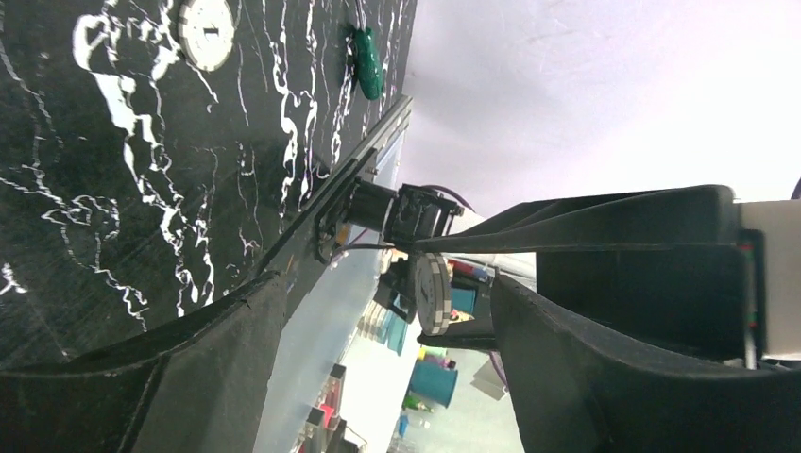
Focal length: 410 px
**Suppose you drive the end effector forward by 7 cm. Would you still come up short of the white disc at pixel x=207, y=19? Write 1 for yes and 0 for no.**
1

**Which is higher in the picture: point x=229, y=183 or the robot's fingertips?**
point x=229, y=183

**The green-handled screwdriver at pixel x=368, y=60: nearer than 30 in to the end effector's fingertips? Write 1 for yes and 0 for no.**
1

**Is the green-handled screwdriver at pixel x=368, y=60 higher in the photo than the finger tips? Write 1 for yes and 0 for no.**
1

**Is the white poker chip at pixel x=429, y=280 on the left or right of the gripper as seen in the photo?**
right

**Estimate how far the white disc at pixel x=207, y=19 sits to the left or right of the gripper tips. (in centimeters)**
left by 9.4

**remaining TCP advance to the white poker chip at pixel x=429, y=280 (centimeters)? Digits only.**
1.6

